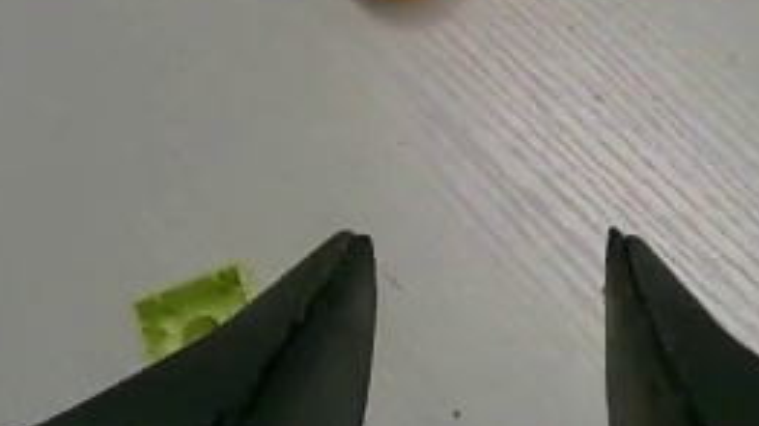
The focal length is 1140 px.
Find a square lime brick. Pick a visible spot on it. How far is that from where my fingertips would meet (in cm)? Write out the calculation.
Where the fingertips would meet: at (488, 262), depth ≈ 14.9 cm
Square lime brick: at (178, 314), depth ≈ 30.5 cm
Forward = object depth − fingertip depth = 30.5 − 14.9 = 15.6 cm
Right of the fingertips ≈ -9.0 cm
Down from the fingertips ≈ 3.1 cm
Distance = √(forward² + right² + down²) = √(15.6² + (-9.0)² + 3.1²) = 18.3 cm
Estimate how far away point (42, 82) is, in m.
0.346
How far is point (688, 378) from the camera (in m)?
0.097
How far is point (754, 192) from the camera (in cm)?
33.3
